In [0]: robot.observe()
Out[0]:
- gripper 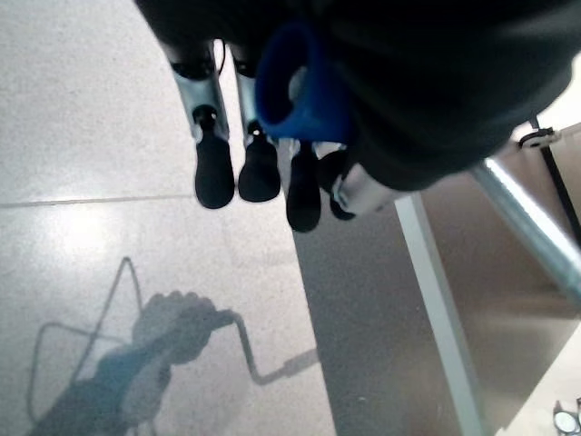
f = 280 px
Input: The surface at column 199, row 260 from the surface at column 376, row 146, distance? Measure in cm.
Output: 39.7
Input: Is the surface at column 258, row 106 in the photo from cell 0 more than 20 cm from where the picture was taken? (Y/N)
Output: N
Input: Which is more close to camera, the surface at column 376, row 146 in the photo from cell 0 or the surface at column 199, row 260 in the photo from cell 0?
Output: surface at column 376, row 146 in the photo from cell 0
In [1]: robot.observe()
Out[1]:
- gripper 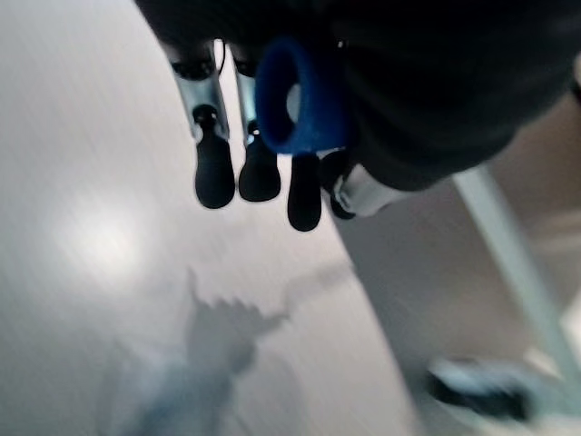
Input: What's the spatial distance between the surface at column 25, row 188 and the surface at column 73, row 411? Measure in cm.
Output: 23.7
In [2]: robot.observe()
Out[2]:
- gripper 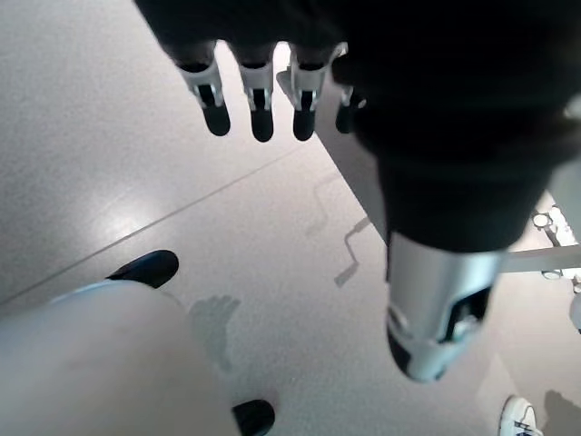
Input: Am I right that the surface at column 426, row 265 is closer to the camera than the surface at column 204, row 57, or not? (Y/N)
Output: Y
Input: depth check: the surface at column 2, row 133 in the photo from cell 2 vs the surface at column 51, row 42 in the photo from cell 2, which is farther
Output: surface at column 51, row 42 in the photo from cell 2
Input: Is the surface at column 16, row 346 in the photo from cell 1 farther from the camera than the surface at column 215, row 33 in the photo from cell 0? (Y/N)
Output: Y
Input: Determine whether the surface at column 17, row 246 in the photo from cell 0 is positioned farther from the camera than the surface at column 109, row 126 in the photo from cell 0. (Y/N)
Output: N
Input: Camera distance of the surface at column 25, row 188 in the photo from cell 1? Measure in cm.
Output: 31.0
